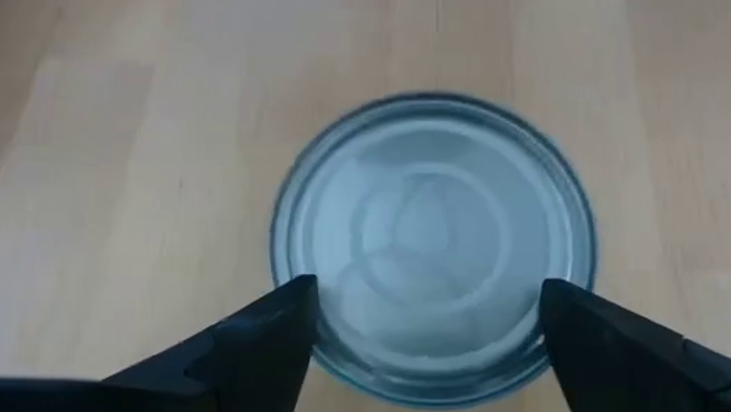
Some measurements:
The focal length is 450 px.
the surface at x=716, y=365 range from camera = 6 cm
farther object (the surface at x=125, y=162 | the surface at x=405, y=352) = The surface at x=125, y=162
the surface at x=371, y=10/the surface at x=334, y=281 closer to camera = The surface at x=334, y=281
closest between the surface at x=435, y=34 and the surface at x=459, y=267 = The surface at x=459, y=267
